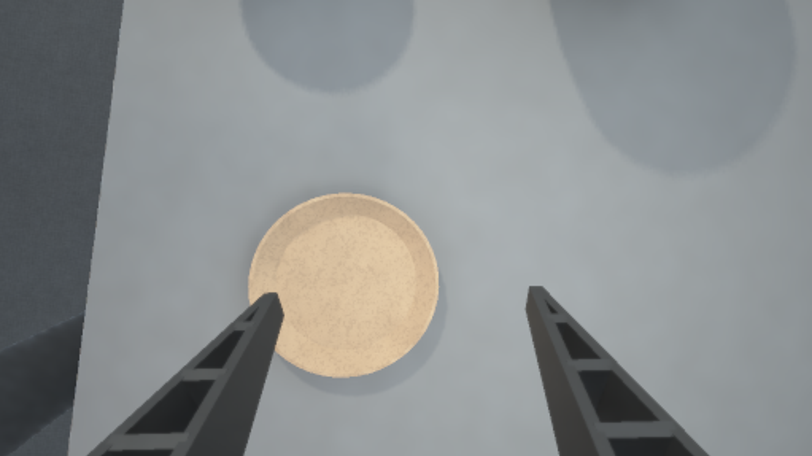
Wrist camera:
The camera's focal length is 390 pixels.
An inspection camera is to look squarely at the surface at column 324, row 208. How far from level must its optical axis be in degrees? 54 degrees
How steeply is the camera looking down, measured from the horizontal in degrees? 81 degrees
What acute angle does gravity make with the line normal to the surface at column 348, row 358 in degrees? 36 degrees
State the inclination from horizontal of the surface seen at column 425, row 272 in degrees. 36 degrees
